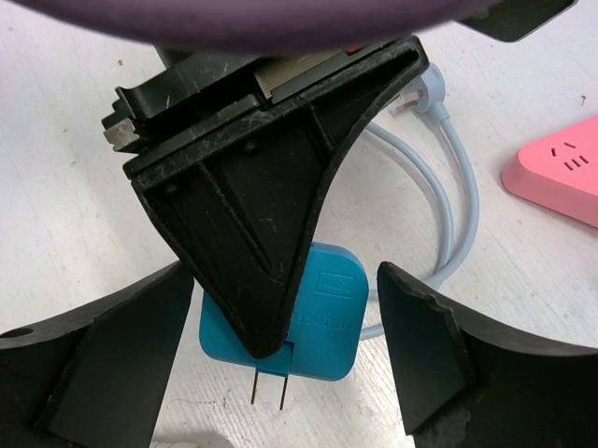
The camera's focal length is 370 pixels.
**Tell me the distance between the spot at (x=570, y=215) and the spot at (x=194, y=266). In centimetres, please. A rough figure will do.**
Roughly 28 cm in a straight line.

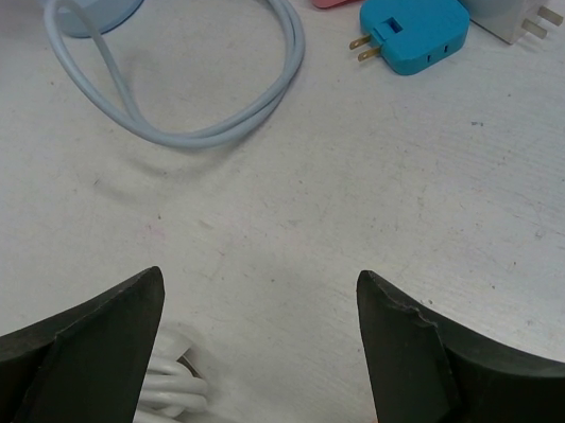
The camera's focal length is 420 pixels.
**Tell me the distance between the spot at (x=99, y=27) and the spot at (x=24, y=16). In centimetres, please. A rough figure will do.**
Roughly 11 cm in a straight line.

